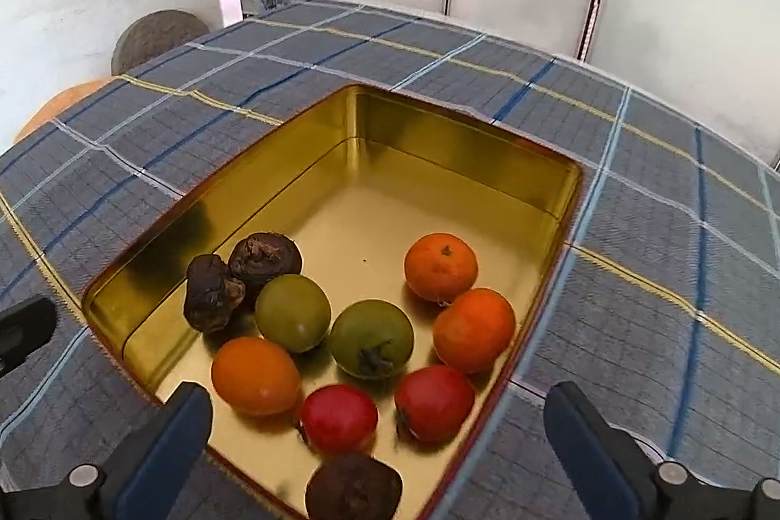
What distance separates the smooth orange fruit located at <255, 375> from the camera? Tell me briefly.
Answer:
Maybe 0.165 m.
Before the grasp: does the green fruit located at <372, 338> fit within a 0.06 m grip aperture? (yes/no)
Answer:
Yes.
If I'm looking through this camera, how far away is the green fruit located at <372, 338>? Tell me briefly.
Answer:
Close to 0.173 m.
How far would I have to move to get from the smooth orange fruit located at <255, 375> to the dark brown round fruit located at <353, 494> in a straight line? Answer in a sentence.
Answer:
The distance is about 0.064 m.
